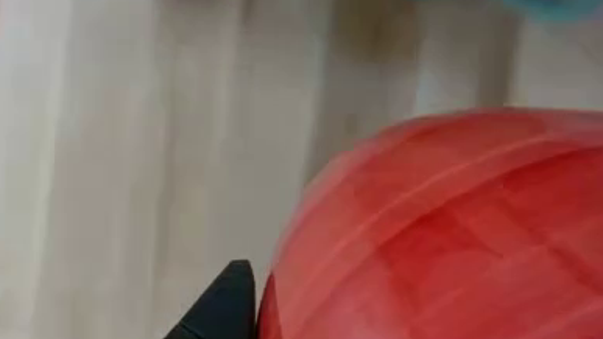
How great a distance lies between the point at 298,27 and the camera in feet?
0.83

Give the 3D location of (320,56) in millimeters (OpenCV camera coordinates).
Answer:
(8, -55, 253)

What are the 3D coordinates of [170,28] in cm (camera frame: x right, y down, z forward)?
(-6.7, -7.2, 25.5)

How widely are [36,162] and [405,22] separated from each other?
0.661 feet

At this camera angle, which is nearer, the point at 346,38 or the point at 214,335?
the point at 214,335

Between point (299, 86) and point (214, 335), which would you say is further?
point (299, 86)

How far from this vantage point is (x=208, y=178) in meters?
0.25

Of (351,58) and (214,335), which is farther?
(351,58)

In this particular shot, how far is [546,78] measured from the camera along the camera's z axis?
0.25 metres

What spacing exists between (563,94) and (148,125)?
0.20 metres

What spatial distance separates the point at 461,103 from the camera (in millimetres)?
250

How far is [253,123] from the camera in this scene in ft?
0.83

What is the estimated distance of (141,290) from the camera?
0.25m

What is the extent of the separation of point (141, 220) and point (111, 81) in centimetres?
7.4

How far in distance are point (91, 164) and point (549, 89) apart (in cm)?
22.5

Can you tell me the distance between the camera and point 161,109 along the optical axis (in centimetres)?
25.4

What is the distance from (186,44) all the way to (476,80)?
0.14m

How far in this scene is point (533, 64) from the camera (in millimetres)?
250

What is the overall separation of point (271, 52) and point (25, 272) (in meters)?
0.18

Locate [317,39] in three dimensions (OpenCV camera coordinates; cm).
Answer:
(0.7, -6.3, 25.3)

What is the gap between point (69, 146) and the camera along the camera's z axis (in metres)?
0.26
